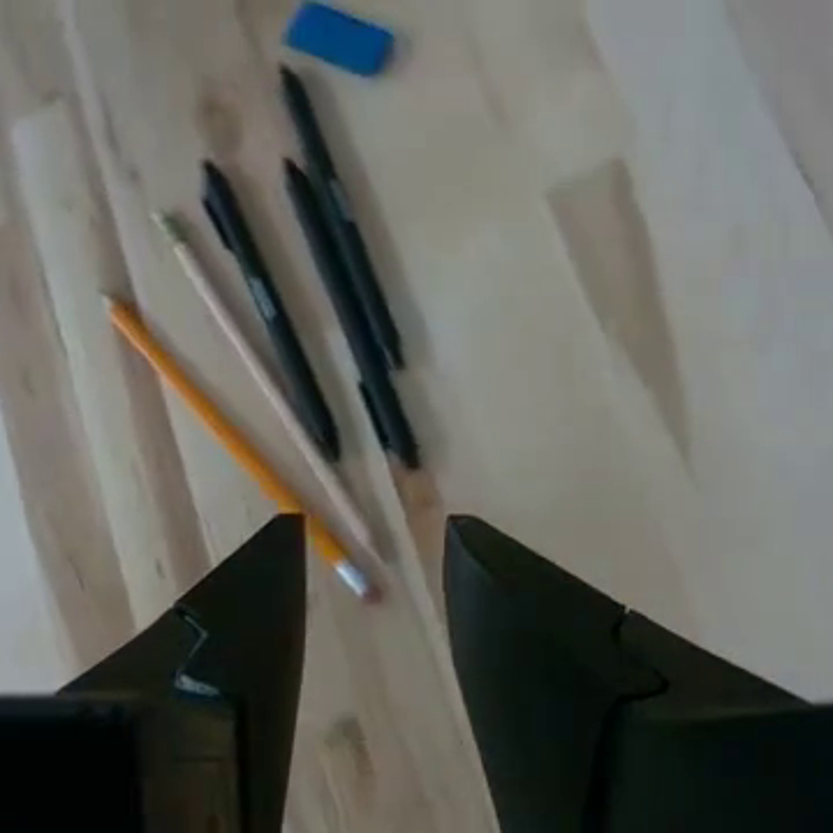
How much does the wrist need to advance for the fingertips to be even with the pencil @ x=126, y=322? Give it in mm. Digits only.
245

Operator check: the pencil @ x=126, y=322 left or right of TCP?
left

